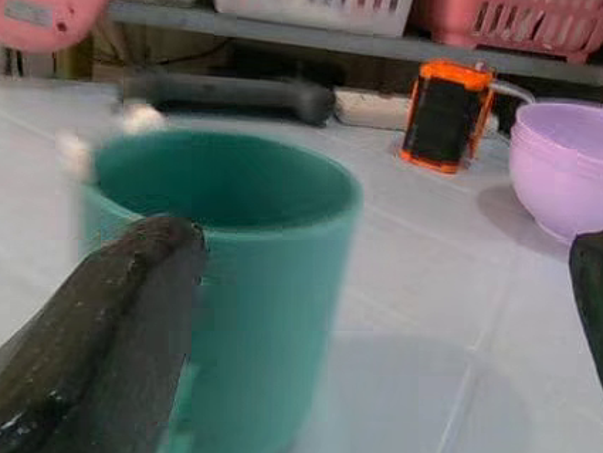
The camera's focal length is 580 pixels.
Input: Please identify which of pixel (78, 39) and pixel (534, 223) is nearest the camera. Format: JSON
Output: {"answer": "pixel (534, 223)"}
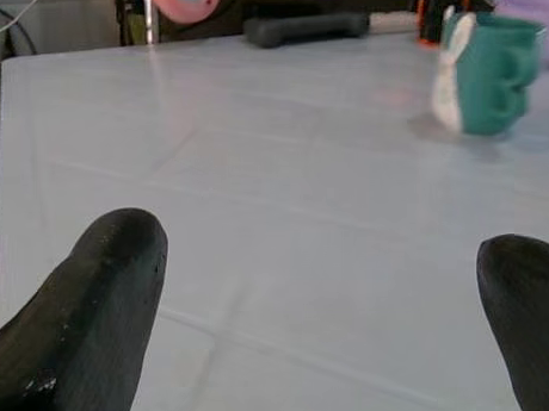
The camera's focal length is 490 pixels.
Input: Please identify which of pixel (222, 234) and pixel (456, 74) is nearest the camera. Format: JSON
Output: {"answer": "pixel (222, 234)"}
